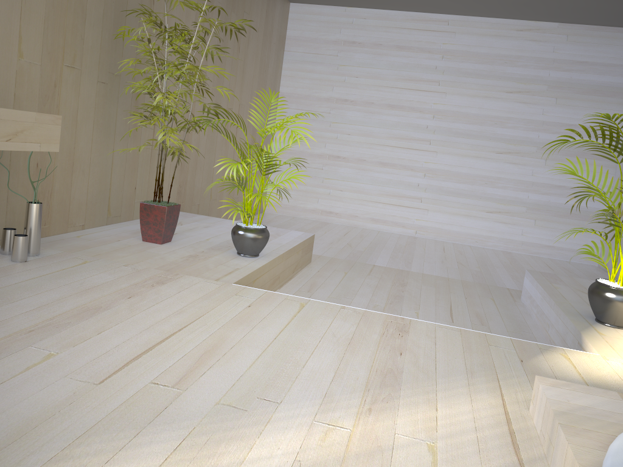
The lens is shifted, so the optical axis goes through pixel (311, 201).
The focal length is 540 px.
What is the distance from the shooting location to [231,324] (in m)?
2.27

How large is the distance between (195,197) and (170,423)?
165 inches

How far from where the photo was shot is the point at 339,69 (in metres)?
7.55

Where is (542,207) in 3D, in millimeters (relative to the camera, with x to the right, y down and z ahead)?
(3040, 85, 7090)

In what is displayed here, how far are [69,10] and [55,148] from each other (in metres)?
1.19

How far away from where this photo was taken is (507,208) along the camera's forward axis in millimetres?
7188

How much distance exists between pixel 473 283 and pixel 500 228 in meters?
2.52

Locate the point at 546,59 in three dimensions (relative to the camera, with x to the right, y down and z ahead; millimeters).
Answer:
(3027, -1833, 6952)

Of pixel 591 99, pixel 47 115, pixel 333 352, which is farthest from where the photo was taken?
pixel 591 99

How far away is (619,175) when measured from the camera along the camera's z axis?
669 centimetres

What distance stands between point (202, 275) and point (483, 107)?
5.34m

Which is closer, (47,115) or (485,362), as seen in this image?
(485,362)

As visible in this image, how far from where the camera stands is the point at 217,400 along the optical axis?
161 cm

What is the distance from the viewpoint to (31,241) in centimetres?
290

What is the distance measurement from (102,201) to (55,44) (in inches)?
46.7

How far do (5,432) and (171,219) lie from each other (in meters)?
2.39

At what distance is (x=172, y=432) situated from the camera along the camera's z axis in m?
1.41

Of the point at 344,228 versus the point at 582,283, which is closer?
the point at 582,283

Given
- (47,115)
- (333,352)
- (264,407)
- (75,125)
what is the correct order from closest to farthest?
(264,407) < (333,352) < (47,115) < (75,125)

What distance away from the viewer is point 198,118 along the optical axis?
530 cm

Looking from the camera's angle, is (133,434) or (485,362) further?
(485,362)

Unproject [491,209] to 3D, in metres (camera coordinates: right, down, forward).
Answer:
(2.41, 0.11, 7.23)

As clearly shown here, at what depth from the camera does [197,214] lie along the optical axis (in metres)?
5.12
